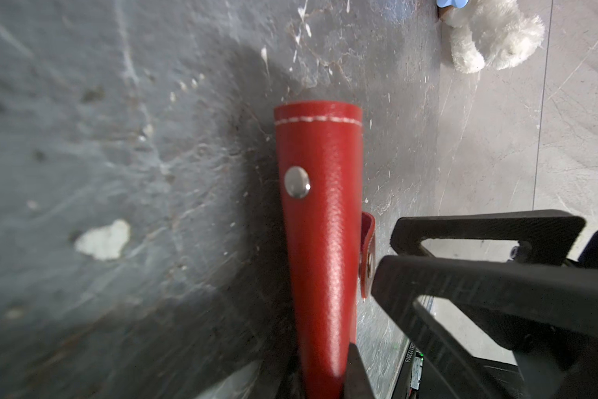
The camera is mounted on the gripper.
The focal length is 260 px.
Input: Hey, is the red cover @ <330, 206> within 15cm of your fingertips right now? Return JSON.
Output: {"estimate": true}
